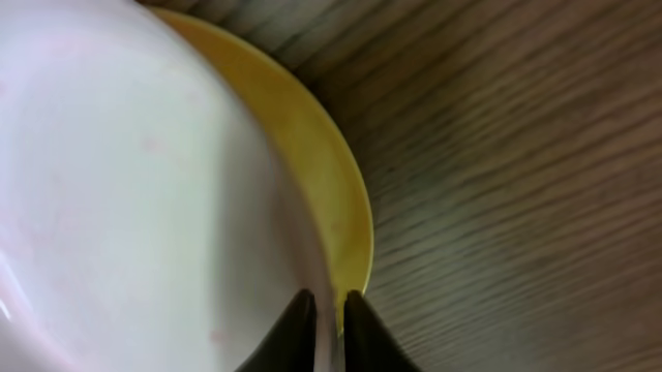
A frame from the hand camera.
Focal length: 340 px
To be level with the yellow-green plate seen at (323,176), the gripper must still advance 2.4 in.
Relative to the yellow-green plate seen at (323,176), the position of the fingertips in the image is lower.
